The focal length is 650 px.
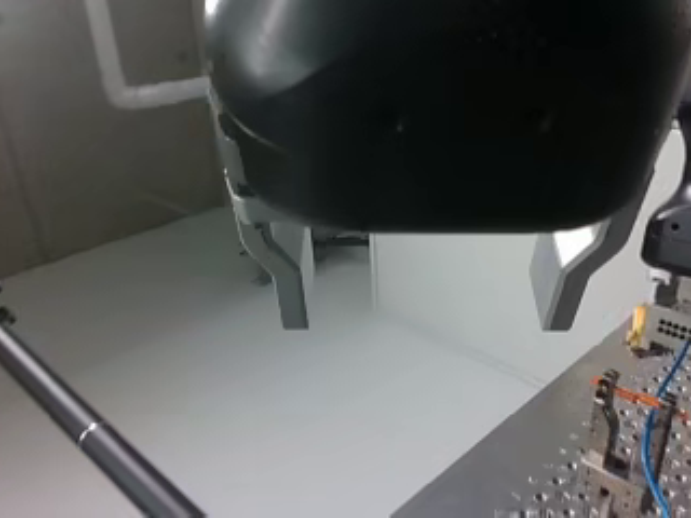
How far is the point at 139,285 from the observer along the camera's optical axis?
2.231 m

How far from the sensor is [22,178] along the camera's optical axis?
2.275 metres

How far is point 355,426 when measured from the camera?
1549 millimetres

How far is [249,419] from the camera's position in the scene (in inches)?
62.53

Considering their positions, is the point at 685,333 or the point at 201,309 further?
the point at 201,309

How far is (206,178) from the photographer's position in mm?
2735

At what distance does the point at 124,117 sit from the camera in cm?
243.8

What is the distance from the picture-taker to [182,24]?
2.358 m

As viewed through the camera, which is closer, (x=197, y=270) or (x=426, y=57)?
(x=426, y=57)

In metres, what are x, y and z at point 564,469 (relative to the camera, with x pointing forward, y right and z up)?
(0.450, 0.153, -0.147)

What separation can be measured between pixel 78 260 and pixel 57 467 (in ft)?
3.654

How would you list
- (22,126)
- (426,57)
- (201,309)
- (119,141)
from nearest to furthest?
(426,57), (201,309), (22,126), (119,141)

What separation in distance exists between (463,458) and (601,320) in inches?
40.97

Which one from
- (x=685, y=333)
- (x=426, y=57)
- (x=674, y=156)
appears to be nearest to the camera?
(x=426, y=57)

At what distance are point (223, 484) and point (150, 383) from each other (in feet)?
1.443

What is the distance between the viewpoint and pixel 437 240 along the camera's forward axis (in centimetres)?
171.0

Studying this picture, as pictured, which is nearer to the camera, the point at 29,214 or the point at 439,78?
the point at 439,78

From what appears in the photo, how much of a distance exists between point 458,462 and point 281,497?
0.999 m

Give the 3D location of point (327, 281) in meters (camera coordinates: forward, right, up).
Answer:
(2.193, -0.061, -0.076)

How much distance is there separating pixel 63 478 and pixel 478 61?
1592mm

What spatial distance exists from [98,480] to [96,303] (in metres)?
0.816

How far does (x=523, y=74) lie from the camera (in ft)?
0.247

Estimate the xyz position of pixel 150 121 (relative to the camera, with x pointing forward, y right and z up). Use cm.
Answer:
(251.0, -72.9, 51.2)
